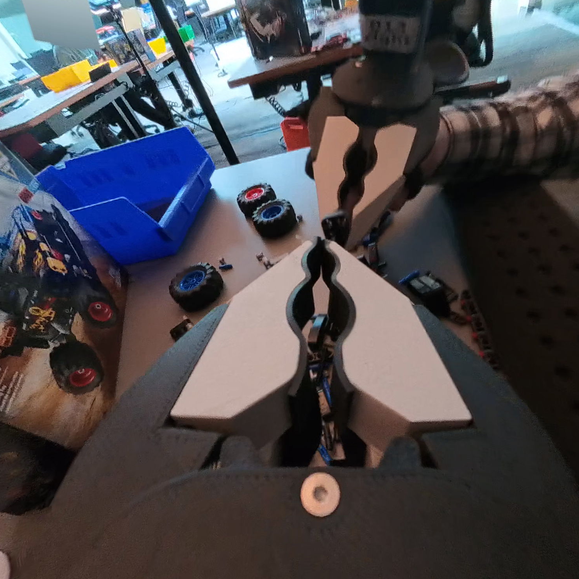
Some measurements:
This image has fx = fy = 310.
Of the point at <481, 6> and the point at <380, 402>, which sits deeper in the scene?
Answer:
The point at <481, 6>.
I want to know how far the point at <518, 280> is from the camera.
Answer:
22.5 cm.
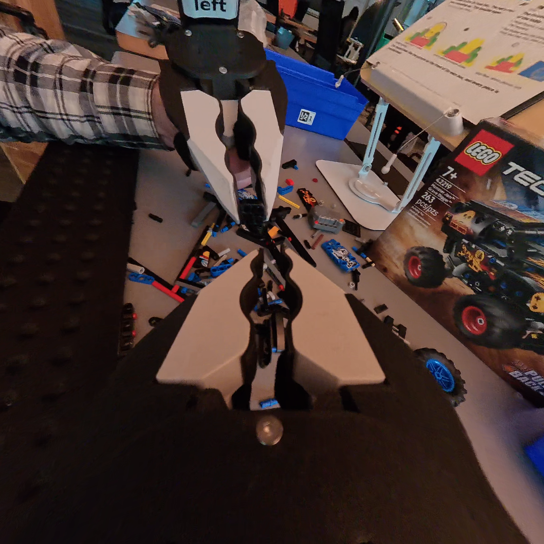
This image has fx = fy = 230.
Of the white booklet stand at pixel <368, 188> and the point at <348, 378>, which sits deeper in the scene?
Answer:
The white booklet stand at pixel <368, 188>.
I want to know how far the point at <192, 70> is from the camera.
Answer:
16.3 cm.
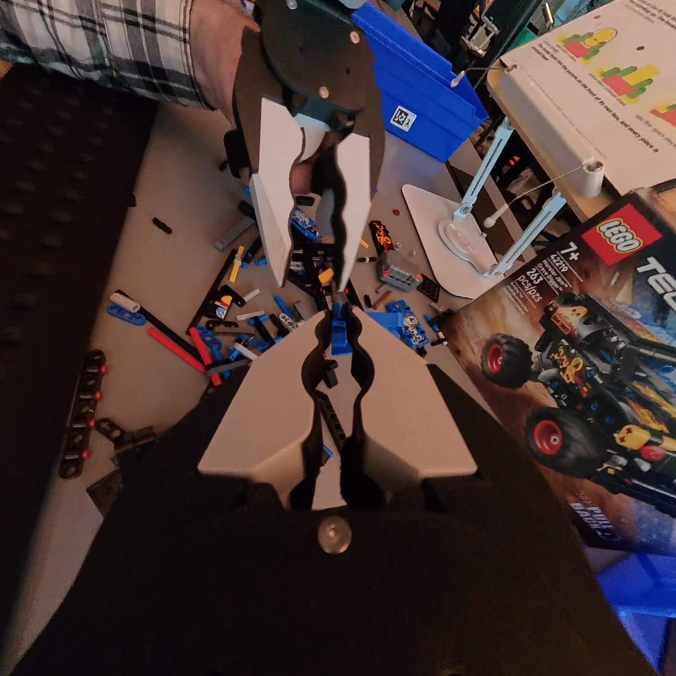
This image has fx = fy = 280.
Of the box at pixel <570, 365> and the point at <630, 237>, which sits deeper in the scene?
Answer:
The box at pixel <570, 365>.
I want to know how far the point at <180, 432> is from the camera.
Answer:
7.2 cm.
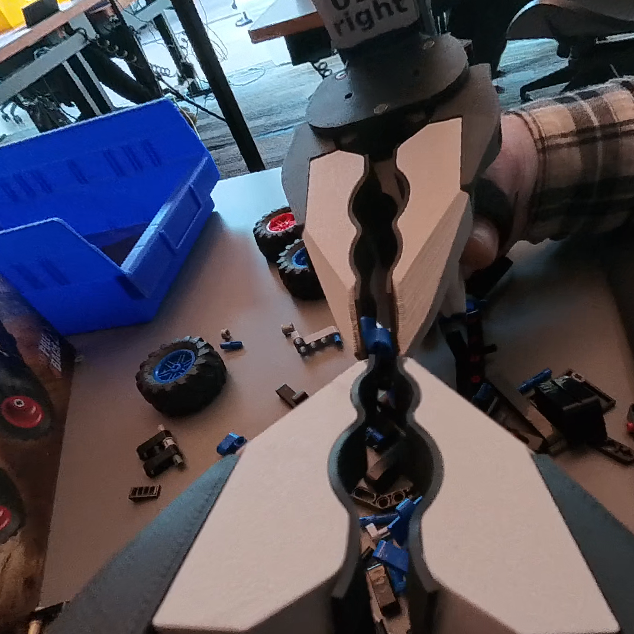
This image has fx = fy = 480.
I want to know how far the grey table at pixel <114, 521> is from the camera.
Answer:
28.0 cm.
